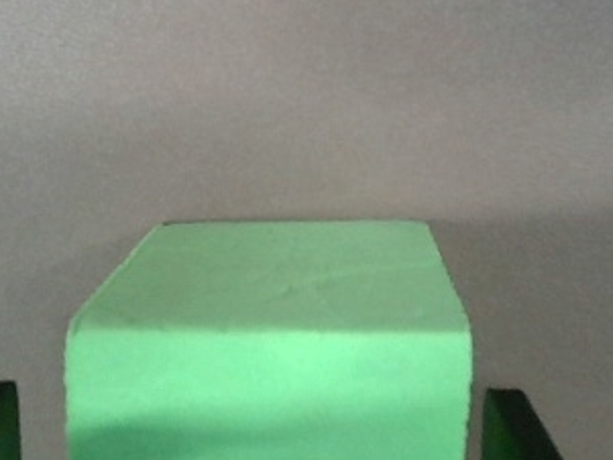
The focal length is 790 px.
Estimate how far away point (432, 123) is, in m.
0.166
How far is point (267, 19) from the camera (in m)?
0.164
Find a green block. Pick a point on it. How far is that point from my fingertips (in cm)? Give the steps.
Where the fingertips would meet: pixel (252, 427), depth ≈ 16.4 cm
Green block: pixel (269, 373), depth ≈ 11.2 cm
Forward = object depth - fingertip depth = 11.2 - 16.4 = -5.2 cm
Right of the fingertips ≈ 0.6 cm
Down from the fingertips ≈ -2.7 cm
Total distance = sqrt(forward^2 + right^2 + down^2) = sqrt((-5.2)^2 + 0.6^2 + (-2.7)^2) = 5.9 cm
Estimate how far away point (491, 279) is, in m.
0.171
